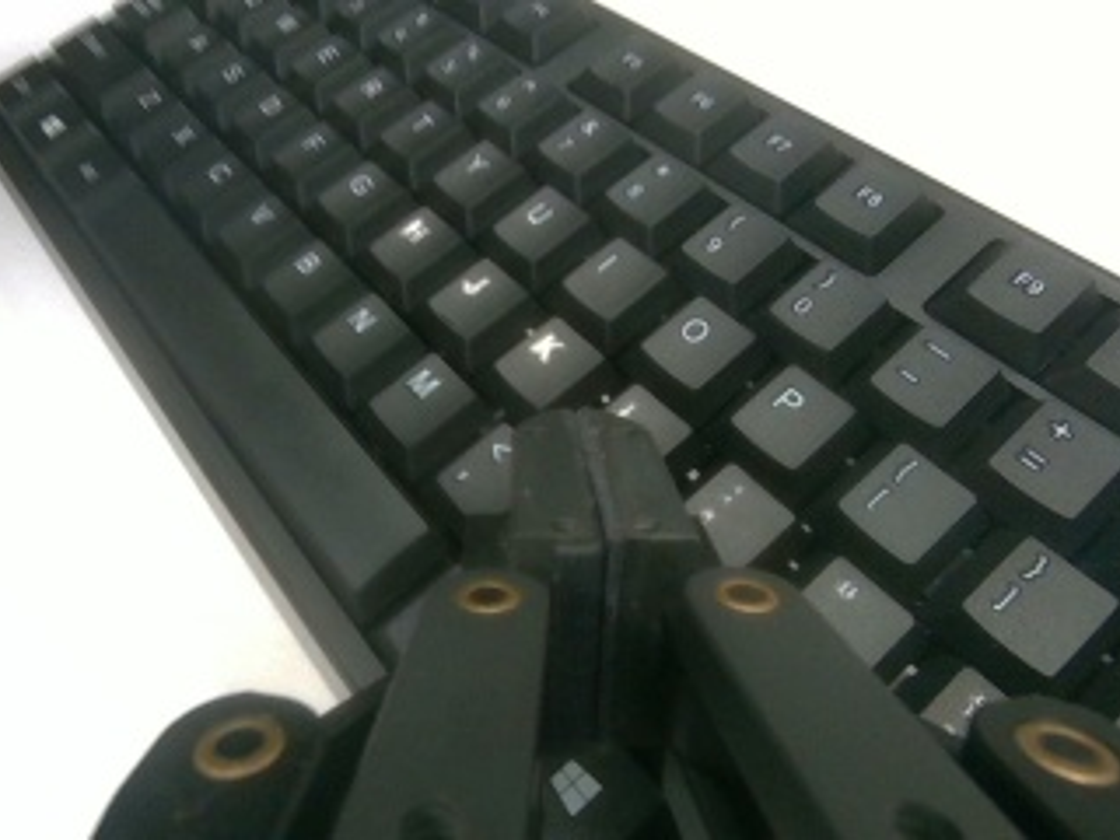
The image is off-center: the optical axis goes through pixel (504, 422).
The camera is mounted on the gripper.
From the gripper camera's point of view, where exactly is the space bar? Please answer with x, y, z in meters using the axes x right, y down, z forward.
(-0.020, 0.018, 0.112)
